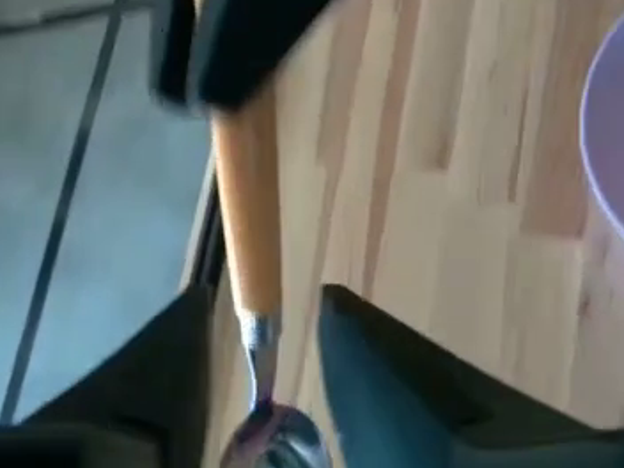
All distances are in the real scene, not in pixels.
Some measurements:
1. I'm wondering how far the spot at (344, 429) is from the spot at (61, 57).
2.212 meters
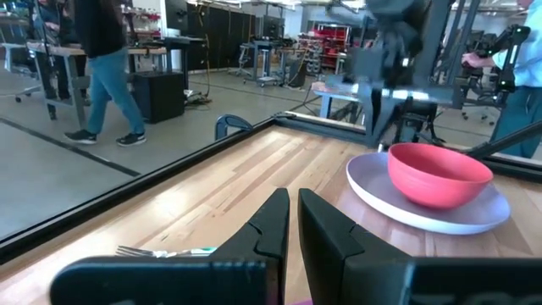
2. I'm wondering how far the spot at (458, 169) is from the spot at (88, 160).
2.475 meters
